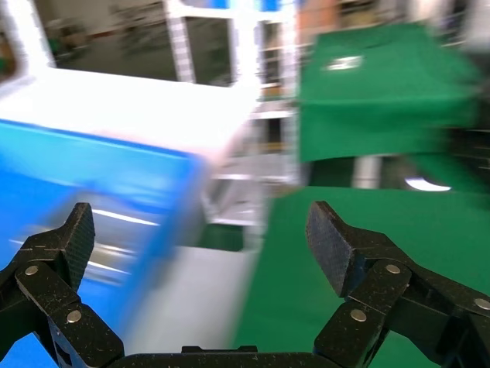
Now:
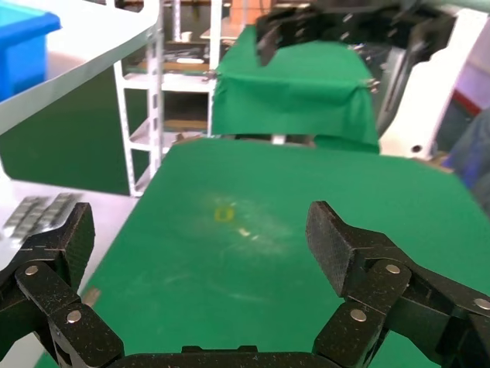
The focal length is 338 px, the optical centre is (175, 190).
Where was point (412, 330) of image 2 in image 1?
on the gripper
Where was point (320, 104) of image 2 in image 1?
[419, 122]
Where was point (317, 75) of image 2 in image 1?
[412, 90]
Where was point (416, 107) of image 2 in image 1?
out of view
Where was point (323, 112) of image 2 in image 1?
[422, 130]
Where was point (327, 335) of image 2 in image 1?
on the gripper
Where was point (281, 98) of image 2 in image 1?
[371, 119]
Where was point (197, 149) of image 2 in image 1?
[300, 204]
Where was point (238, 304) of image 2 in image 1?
out of view
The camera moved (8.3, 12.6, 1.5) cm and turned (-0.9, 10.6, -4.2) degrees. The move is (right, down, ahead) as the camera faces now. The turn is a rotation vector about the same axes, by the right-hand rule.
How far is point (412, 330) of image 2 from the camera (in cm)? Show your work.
Match in image 1: it moves with the camera, so can't triangulate
Depth by eye ~ 10.1 cm
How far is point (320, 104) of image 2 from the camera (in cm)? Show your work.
Match in image 1: (419, 122)
Lens distortion: small
Without the rotation = (419, 122) rotated by (0.9, -10.6, 4.2) degrees = (339, 138)
Shift in y = 138 - 104 = 34 px
Pixels from centre = 138 - 190 = -52 px
Depth = (focal length * move down - pixels from centre * move ahead) / shift = (338 * 12.6 - (-52) * 1.5) / 34 = (4258.8 - (-78)) / 34 = 4336.8 / 34 = 127.6 cm
